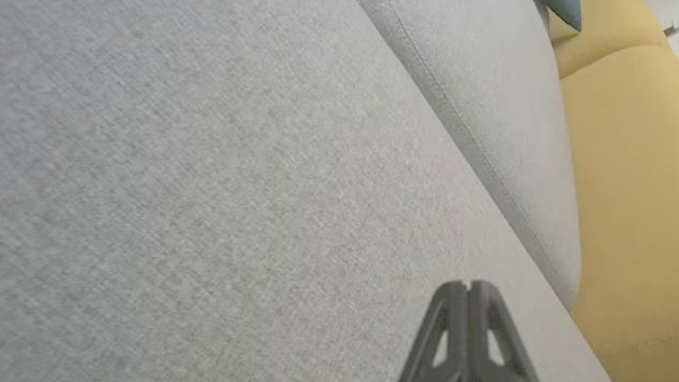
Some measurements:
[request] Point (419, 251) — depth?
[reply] The depth is 295 mm.
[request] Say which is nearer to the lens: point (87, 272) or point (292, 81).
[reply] Point (87, 272) is closer to the camera.
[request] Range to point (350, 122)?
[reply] Roughly 302 mm.
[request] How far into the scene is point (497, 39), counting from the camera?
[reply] Approximately 767 mm.
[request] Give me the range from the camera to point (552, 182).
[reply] I'd estimate 751 mm.
